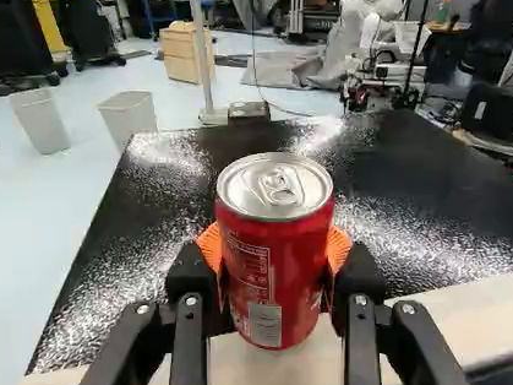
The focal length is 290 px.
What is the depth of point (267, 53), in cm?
461.2
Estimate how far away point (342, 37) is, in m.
2.87
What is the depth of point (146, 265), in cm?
24.5
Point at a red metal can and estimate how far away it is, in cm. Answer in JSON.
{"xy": [274, 271], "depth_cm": 13.6}
